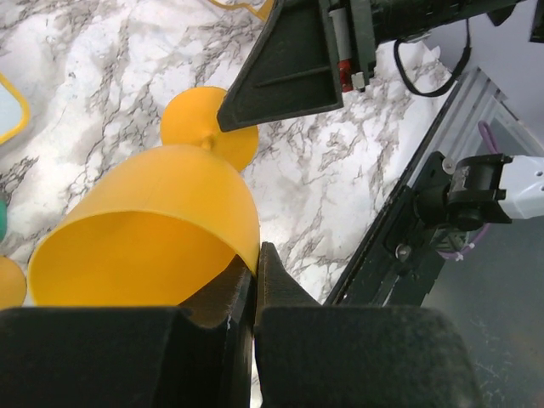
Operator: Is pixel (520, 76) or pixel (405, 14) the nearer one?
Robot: Pixel (405, 14) is the nearer one.
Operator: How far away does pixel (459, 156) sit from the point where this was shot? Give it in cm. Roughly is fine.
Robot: 58 centimetres, roughly.
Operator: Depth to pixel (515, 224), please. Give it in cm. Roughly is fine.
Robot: Maybe 61 centimetres.
